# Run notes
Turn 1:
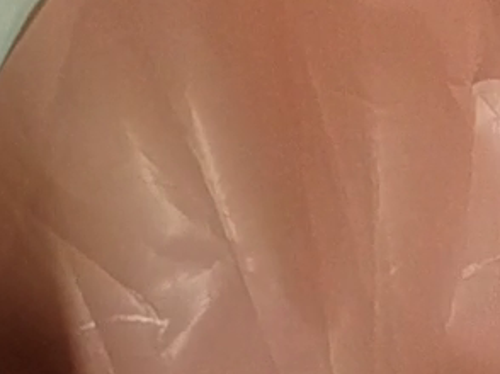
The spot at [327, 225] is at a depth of eleven centimetres.
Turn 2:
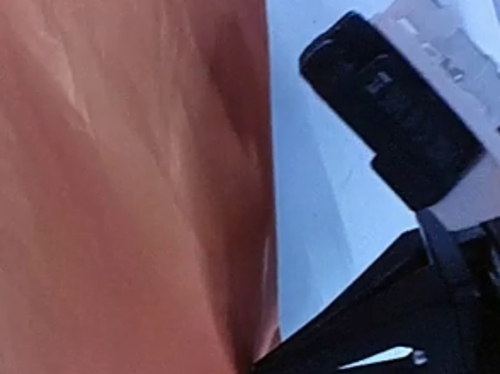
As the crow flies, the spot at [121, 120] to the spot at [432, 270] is ten centimetres.
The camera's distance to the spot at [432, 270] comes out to seventeen centimetres.
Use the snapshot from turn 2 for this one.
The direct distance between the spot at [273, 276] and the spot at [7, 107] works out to twelve centimetres.
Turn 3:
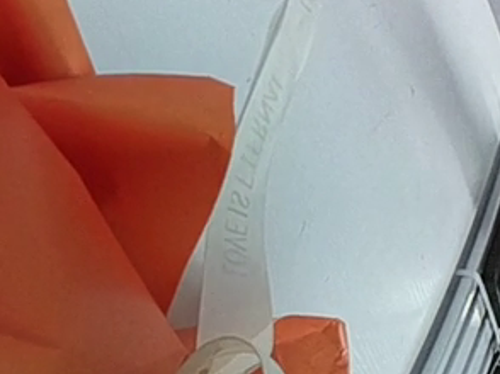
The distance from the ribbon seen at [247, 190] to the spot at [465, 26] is thirty-two centimetres.
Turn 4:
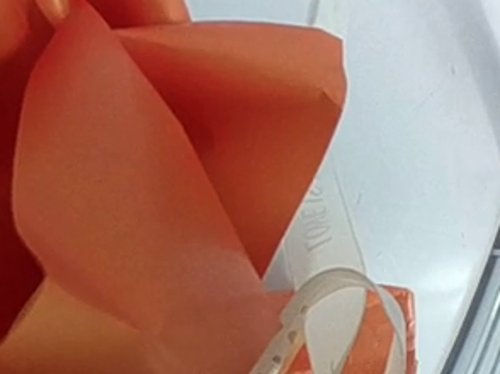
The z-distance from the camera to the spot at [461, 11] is thirty-nine centimetres.
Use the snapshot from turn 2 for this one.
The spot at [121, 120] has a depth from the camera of seventeen centimetres.
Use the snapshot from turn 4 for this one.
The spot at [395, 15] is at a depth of thirty-one centimetres.
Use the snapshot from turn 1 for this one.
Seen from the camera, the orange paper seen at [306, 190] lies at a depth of ten centimetres.
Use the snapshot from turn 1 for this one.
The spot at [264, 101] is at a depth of ten centimetres.
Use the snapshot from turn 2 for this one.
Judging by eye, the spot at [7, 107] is fourteen centimetres from the camera.
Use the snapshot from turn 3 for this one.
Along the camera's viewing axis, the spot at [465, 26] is forty-seven centimetres out.
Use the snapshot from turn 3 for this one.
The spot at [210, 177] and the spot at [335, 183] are eighteen centimetres apart.
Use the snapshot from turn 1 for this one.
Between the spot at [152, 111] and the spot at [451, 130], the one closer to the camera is the spot at [152, 111].
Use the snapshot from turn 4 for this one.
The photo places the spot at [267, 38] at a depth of twelve centimetres.
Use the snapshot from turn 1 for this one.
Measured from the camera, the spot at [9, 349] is eight centimetres away.
